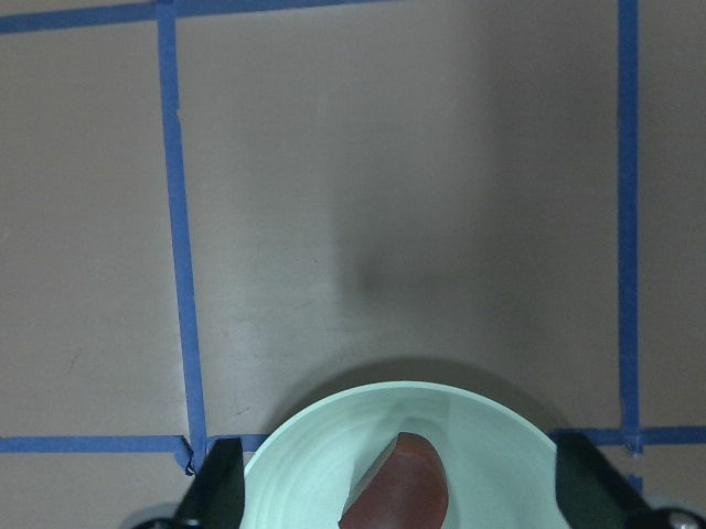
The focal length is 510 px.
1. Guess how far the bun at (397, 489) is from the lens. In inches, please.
8.8 inches
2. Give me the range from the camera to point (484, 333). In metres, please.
0.258 metres
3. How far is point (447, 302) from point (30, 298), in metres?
0.219 metres
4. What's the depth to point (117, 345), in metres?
0.272 metres
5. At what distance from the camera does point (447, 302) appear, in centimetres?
25.7 centimetres
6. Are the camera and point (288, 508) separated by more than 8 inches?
yep
